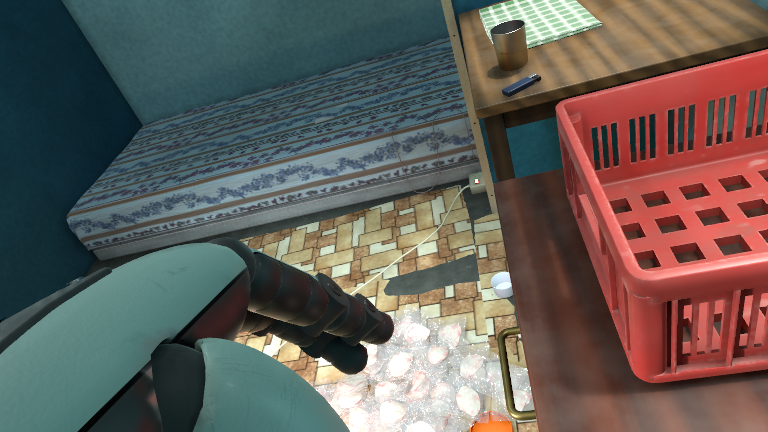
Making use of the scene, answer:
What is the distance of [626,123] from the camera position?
625 millimetres

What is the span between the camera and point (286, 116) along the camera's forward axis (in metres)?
2.526

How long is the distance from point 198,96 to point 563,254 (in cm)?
284.7

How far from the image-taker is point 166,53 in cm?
291.2

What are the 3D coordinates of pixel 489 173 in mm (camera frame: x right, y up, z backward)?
(369, 148, -1857)

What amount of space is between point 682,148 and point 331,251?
5.002ft

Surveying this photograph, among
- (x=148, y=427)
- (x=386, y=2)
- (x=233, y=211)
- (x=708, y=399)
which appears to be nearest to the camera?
(x=148, y=427)

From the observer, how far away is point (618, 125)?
627 millimetres

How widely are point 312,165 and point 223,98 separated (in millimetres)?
1181

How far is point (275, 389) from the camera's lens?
0.252ft

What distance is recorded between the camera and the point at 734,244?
56.0 centimetres

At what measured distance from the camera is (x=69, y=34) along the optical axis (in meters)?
2.770

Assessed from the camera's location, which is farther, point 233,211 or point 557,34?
point 233,211

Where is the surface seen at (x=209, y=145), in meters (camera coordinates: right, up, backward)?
(-0.835, 0.338, -2.544)

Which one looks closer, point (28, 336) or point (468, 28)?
point (28, 336)

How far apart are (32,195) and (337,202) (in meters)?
1.357

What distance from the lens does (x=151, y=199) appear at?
7.663ft

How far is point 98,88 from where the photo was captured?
9.499 ft

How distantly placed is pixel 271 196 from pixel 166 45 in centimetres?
124.9

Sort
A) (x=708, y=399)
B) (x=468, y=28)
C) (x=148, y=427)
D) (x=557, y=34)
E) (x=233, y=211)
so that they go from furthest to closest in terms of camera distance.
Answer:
(x=233, y=211) > (x=468, y=28) > (x=557, y=34) > (x=708, y=399) > (x=148, y=427)

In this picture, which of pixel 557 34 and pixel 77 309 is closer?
pixel 77 309

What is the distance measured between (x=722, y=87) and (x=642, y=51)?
1.610 feet

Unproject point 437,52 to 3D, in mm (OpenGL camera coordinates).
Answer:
(258, 790, -2568)
